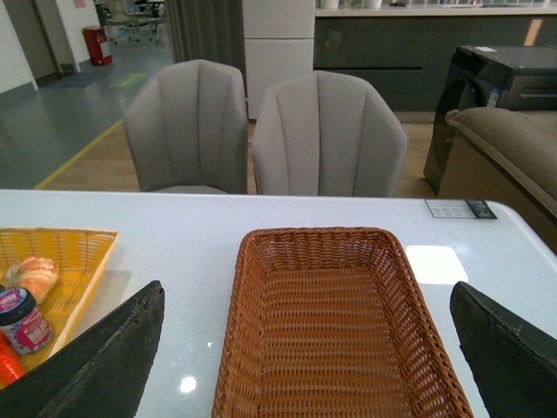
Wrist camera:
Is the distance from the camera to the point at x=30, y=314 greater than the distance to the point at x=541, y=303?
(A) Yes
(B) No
(B) No
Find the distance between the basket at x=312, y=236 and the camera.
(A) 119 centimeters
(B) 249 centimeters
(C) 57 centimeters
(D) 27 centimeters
(C) 57 centimeters
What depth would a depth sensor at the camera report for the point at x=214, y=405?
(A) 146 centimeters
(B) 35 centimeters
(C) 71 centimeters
(B) 35 centimeters
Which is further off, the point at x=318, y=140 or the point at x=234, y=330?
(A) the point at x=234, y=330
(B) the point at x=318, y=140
(B) the point at x=318, y=140
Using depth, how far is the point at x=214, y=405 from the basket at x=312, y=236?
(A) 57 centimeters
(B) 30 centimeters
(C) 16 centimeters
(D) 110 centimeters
(B) 30 centimeters
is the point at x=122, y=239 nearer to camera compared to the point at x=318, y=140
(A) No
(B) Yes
(B) Yes
